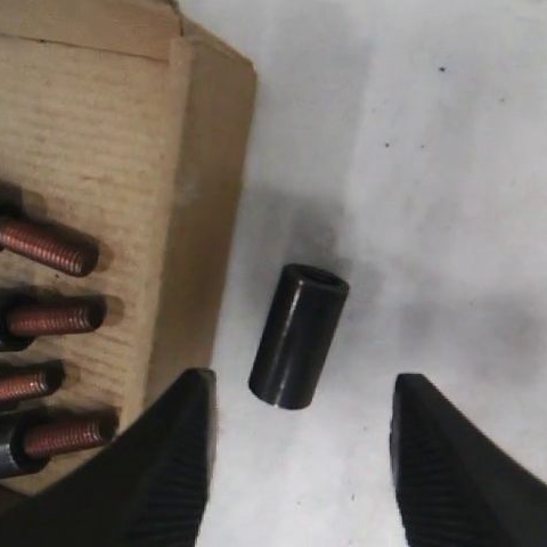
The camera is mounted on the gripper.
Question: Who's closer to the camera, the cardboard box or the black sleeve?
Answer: The black sleeve.

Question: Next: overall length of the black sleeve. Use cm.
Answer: Around 3.6 cm.

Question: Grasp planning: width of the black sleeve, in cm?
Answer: Around 1.7 cm.

